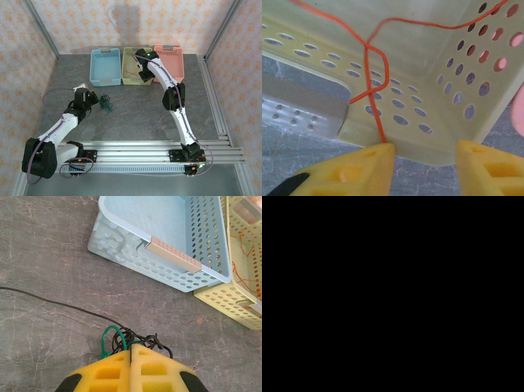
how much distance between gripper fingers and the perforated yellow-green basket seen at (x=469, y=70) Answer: 2.2 inches.
